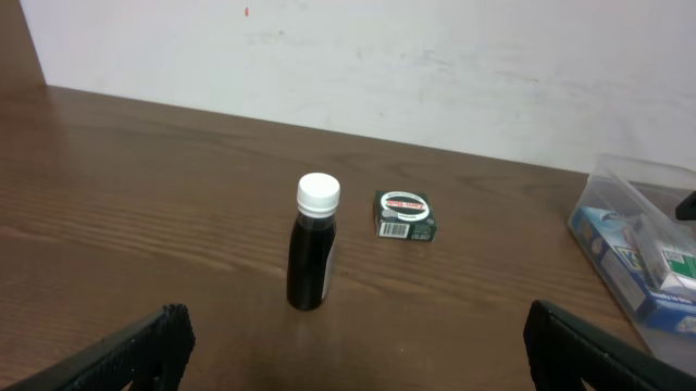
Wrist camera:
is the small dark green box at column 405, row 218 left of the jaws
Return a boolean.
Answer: False
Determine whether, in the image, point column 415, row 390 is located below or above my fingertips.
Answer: Below.
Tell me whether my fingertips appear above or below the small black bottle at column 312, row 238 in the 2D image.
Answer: Below.
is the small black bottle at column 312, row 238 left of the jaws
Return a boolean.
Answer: True
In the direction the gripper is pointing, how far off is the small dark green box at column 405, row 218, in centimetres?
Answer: Roughly 26.0 cm.
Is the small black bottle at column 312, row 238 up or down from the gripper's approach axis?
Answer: Down.
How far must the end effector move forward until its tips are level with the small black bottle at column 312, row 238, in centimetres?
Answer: Roughly 14.7 cm.
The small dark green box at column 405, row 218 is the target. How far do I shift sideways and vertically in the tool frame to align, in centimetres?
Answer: 5.9 cm right, 11.7 cm down.
